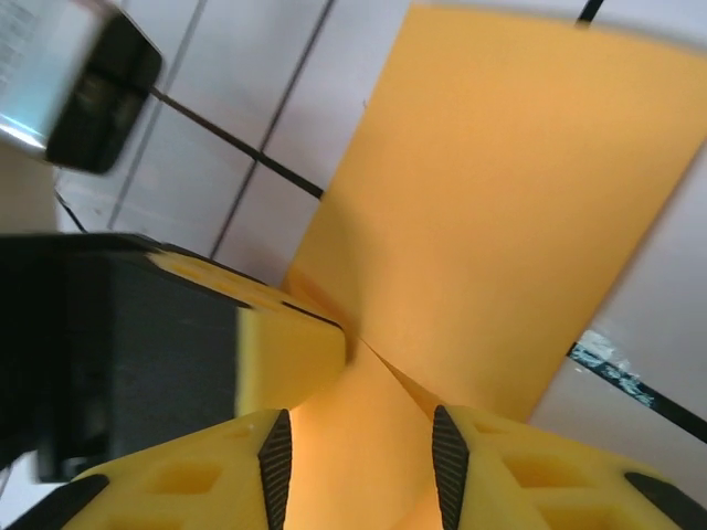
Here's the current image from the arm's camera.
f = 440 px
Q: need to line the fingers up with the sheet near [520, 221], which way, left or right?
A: Right
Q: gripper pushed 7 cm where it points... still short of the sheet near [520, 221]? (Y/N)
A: N
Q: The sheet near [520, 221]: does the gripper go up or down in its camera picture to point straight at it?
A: Up
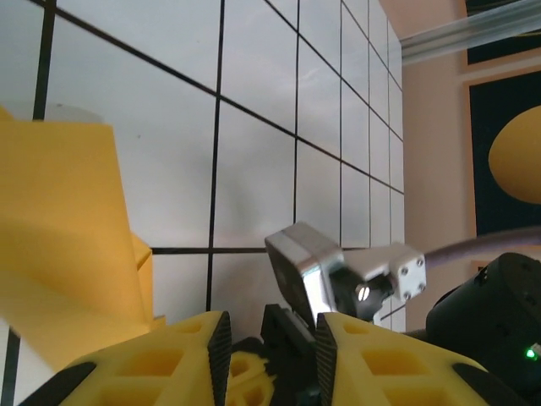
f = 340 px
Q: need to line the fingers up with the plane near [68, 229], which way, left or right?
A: Left
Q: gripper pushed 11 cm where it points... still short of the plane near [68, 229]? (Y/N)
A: N
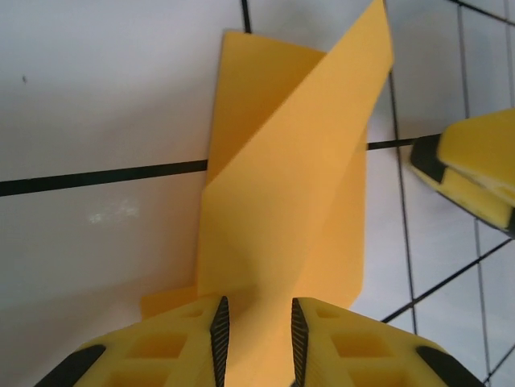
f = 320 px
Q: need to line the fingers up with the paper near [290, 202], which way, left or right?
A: Right
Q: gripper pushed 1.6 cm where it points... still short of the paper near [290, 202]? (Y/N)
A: Y
